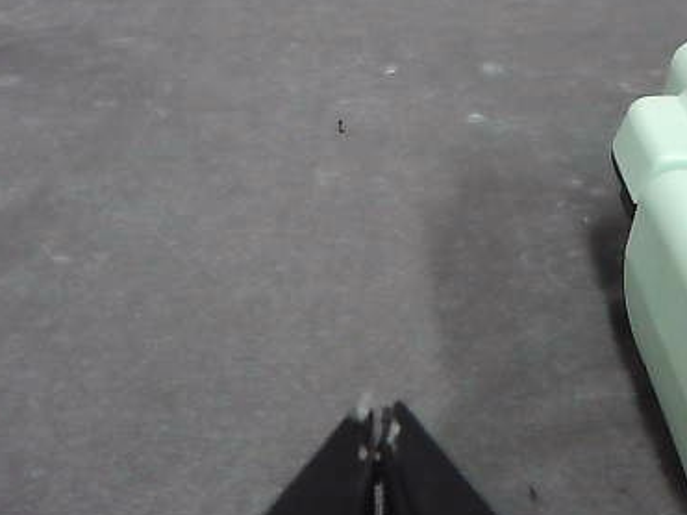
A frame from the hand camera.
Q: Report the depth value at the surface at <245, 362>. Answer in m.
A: Roughly 0.308 m.
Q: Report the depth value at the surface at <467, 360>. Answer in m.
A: Roughly 0.305 m.
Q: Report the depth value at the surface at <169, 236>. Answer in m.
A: Roughly 0.376 m.
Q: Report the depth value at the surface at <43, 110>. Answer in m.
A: Roughly 0.485 m.
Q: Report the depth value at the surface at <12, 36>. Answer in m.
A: Roughly 0.584 m.
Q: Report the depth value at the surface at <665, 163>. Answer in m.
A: Roughly 0.263 m.
